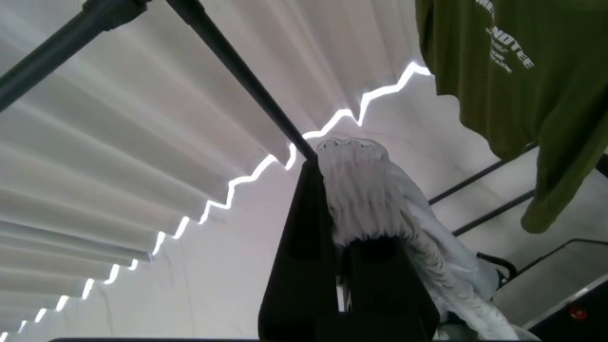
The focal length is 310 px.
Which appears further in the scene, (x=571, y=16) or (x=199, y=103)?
(x=199, y=103)

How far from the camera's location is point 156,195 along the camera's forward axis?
4.586ft

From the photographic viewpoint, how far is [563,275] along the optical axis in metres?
0.73

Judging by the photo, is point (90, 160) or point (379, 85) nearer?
point (90, 160)

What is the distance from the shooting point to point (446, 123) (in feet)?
4.15

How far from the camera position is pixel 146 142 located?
1175 mm

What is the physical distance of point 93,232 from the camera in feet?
4.64

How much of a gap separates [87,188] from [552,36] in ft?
4.78

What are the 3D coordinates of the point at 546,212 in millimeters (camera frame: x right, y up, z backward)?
(493, -82, -612)

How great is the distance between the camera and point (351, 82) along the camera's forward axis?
4.436ft

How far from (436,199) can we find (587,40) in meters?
0.89

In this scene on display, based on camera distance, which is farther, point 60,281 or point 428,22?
point 60,281

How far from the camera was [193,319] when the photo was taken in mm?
1399

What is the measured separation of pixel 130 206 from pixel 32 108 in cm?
59.6

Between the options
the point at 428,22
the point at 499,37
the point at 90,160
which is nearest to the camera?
the point at 499,37

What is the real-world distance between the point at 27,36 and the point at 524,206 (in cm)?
155.5

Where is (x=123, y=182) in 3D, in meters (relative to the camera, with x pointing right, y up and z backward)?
(-0.745, -0.046, -1.264)

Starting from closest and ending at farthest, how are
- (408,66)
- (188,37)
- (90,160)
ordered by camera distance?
(188,37) → (90,160) → (408,66)

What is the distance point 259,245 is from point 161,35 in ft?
3.04

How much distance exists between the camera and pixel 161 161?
1267 mm

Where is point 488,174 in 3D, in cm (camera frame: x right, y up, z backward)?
(68.3, -0.9, -111.7)

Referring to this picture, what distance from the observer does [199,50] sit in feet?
3.25

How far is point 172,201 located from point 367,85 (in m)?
1.07
